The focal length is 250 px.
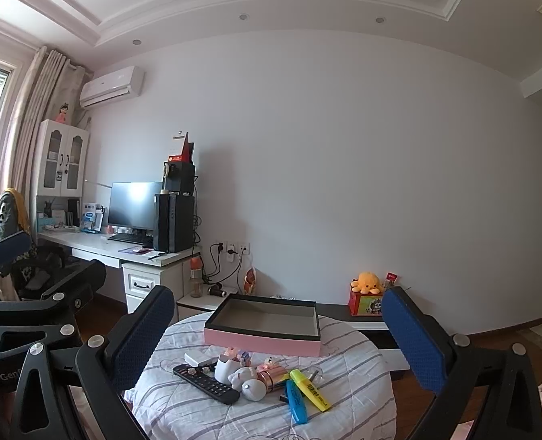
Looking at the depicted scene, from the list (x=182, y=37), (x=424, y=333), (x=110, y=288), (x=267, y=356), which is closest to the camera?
(x=424, y=333)

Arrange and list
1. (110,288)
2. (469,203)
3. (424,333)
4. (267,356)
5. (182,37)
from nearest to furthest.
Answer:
1. (424,333)
2. (267,356)
3. (469,203)
4. (182,37)
5. (110,288)

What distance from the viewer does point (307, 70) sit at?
1643mm

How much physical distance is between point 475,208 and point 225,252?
196.8cm

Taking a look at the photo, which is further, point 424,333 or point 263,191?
point 263,191

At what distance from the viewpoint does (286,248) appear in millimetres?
1672

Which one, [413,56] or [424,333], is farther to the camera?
[413,56]

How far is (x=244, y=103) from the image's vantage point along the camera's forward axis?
1715 mm

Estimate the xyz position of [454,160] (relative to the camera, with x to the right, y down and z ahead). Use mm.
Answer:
(1408, -457, 1489)

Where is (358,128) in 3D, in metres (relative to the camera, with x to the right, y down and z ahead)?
(0.621, -0.647, 1.598)

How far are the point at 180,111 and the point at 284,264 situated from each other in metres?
1.451

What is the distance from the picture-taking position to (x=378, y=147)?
1580 millimetres

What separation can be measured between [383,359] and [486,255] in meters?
1.767

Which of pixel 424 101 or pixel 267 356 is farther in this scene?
pixel 424 101

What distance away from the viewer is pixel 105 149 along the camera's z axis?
192.8cm

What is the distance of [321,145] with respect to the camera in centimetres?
163.7

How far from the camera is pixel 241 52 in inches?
67.68

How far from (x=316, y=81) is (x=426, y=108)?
35.28 inches

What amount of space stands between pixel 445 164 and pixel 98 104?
321.7cm

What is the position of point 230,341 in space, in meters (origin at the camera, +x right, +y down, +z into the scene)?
(-0.097, 0.288, 0.532)

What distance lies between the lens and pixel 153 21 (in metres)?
1.410

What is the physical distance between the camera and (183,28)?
62.43 inches

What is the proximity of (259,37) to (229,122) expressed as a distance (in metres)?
0.854
